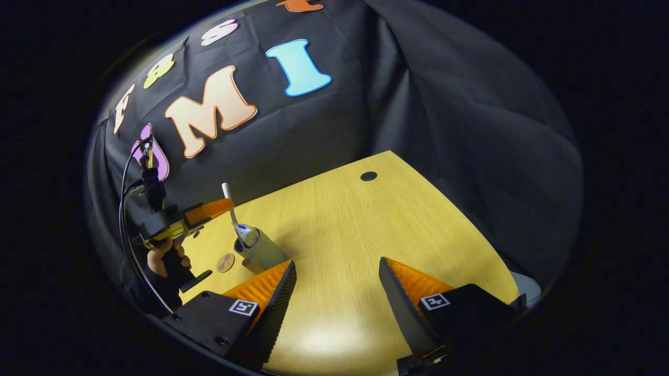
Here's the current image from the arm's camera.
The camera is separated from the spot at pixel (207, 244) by 19.5 in.
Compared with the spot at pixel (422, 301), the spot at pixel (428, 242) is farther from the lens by 8.0 in.
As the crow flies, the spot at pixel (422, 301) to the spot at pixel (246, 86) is 29.0 in.
